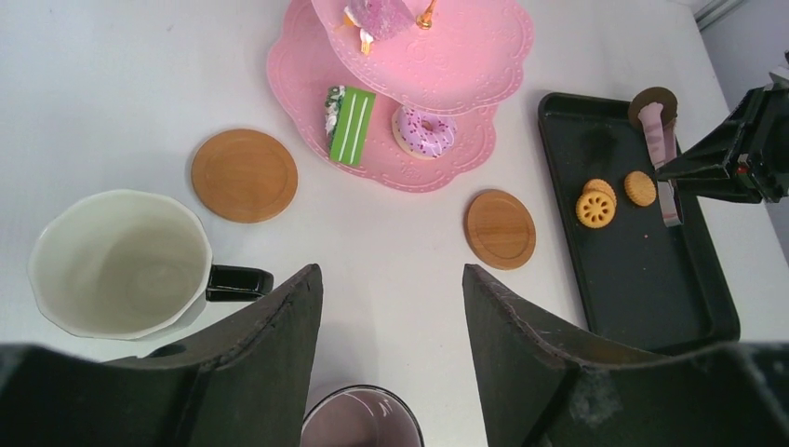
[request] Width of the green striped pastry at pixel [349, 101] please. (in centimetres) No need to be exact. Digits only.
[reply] 4
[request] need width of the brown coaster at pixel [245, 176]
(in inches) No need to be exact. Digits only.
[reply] 4
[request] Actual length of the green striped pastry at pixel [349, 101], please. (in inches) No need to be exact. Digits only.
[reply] 3
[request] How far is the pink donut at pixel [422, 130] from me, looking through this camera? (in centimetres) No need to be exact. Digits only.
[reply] 40
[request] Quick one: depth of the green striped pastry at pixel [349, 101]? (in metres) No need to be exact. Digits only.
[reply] 0.37
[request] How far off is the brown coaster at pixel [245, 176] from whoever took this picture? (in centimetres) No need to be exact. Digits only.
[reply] 36
